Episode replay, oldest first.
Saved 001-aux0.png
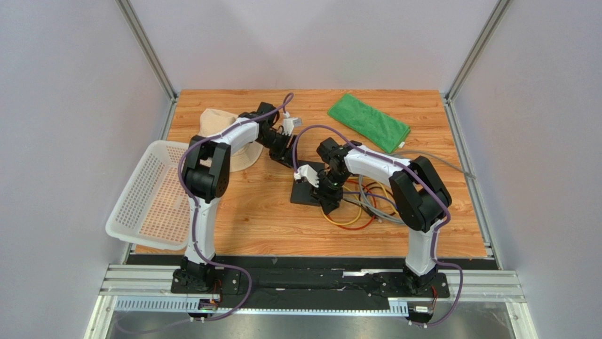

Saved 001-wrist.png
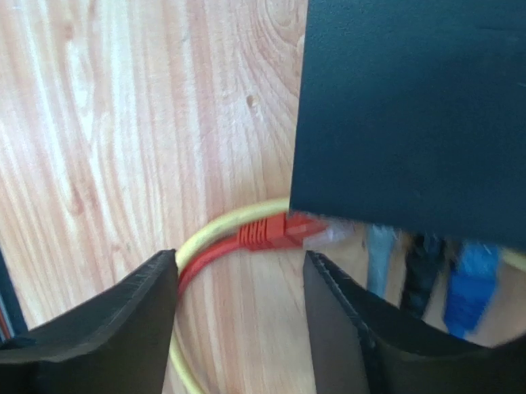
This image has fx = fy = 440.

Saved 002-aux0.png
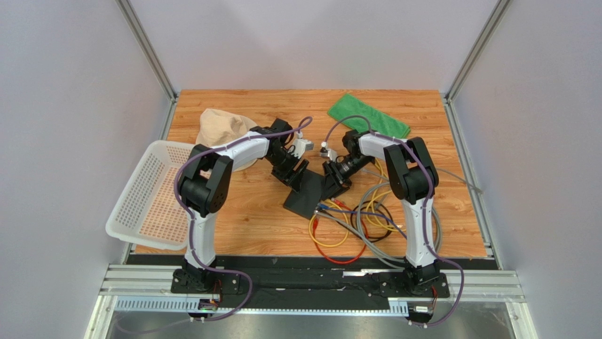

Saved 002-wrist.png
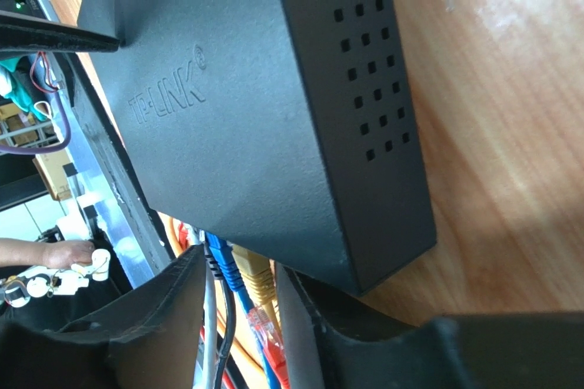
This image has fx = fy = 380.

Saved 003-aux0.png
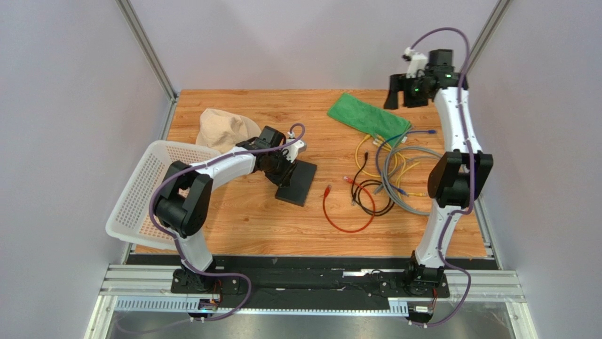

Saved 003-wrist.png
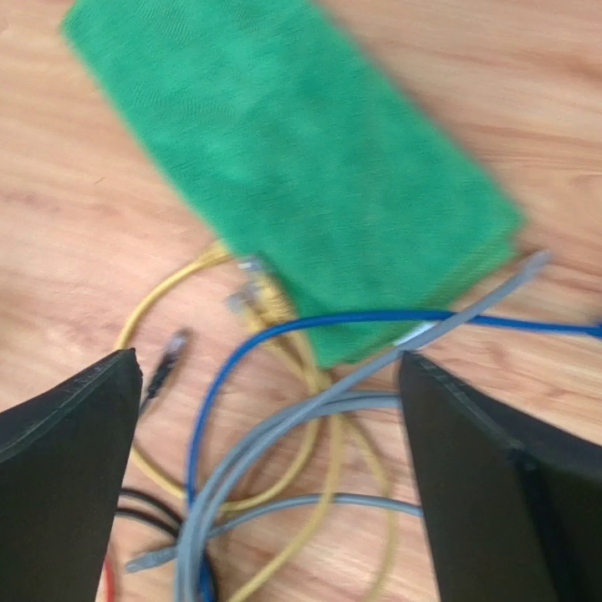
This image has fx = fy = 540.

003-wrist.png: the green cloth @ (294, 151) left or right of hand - Right
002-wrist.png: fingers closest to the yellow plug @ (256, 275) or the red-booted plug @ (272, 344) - The yellow plug
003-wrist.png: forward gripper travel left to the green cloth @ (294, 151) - 0.20 m
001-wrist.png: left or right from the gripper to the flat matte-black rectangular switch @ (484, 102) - Right
